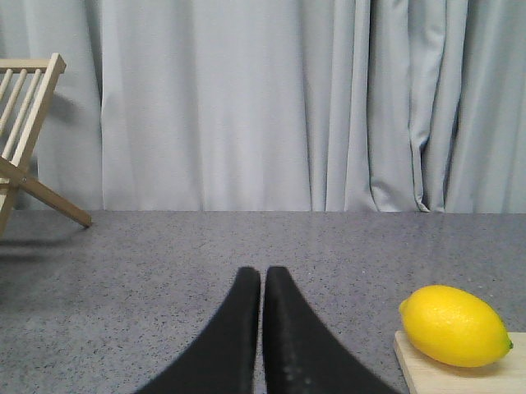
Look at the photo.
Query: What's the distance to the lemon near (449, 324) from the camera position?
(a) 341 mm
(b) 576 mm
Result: a
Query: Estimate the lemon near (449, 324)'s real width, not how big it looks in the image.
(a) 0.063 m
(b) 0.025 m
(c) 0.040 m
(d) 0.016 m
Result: a
